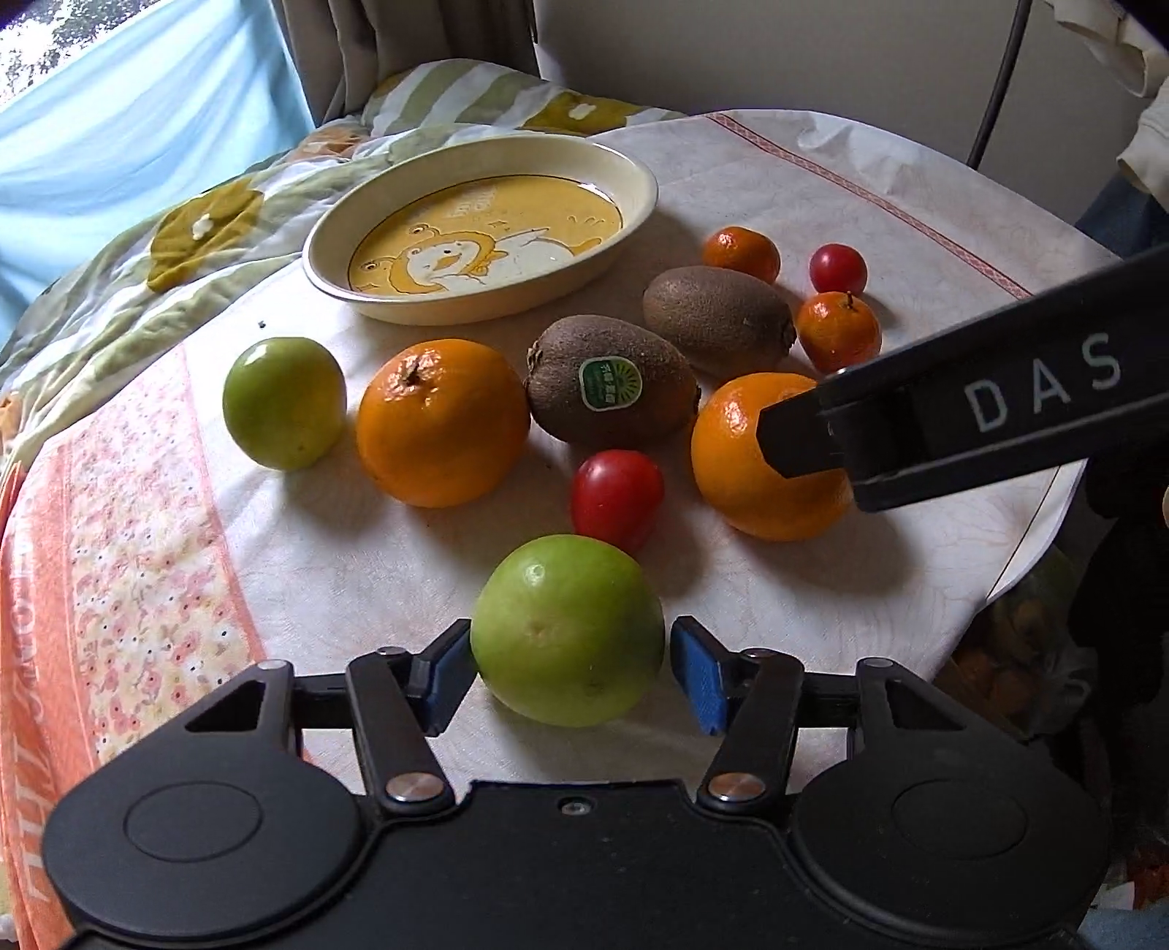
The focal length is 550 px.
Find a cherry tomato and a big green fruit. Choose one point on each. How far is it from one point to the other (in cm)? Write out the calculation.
Cherry tomato: at (619, 489), depth ≈ 17.1 cm
Big green fruit: at (566, 628), depth ≈ 11.7 cm
Offset in the image plane ≈ 3.5 cm
Depth offset = 17.1 − 11.7 = 5.4 cm
Total distance = √(offset in the image plane² + depth offset²) = √(3.5² + 5.4²) = 6.4 cm
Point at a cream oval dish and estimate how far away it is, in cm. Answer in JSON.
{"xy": [484, 229], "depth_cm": 29.1}
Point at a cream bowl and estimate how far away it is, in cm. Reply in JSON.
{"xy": [586, 163], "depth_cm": 30.1}
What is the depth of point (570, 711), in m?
0.121
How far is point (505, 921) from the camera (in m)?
0.041
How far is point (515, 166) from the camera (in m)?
0.320
